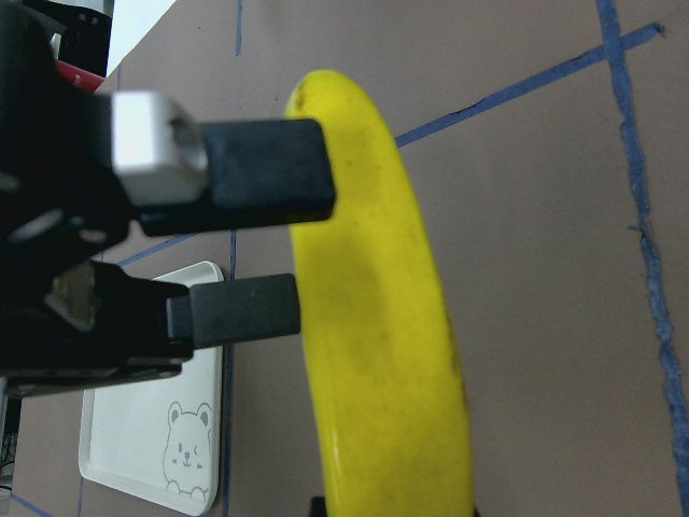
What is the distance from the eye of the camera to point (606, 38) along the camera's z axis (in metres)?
0.294

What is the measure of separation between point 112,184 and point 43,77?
0.021m

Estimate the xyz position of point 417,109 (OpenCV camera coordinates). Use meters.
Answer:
(0.056, -0.116, 0.391)

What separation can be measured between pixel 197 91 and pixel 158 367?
21.98 inches

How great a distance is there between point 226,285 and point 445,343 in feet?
0.363

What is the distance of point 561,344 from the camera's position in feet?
0.940

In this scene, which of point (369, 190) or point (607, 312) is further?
point (607, 312)

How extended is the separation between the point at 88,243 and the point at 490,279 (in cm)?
26.9

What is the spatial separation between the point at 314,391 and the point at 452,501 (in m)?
0.042

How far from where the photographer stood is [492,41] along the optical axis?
35.1cm

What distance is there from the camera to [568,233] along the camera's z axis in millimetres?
293

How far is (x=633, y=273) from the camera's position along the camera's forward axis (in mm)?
266

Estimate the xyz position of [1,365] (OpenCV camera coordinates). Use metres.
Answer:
(-0.106, 0.034, 0.153)

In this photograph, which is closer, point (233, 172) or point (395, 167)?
point (233, 172)

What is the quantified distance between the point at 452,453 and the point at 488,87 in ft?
0.956

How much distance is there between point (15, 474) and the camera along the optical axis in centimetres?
99.4

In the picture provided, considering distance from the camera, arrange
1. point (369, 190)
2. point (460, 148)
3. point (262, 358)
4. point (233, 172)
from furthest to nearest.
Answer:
1. point (262, 358)
2. point (460, 148)
3. point (369, 190)
4. point (233, 172)

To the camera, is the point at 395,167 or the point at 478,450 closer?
the point at 395,167

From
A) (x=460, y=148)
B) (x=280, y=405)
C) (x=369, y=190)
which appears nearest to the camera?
(x=369, y=190)

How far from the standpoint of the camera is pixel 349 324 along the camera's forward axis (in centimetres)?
12.3

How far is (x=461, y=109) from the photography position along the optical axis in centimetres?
36.1

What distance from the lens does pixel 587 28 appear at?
0.996 feet

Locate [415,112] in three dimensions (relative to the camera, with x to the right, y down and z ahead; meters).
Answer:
(0.055, -0.114, 0.392)
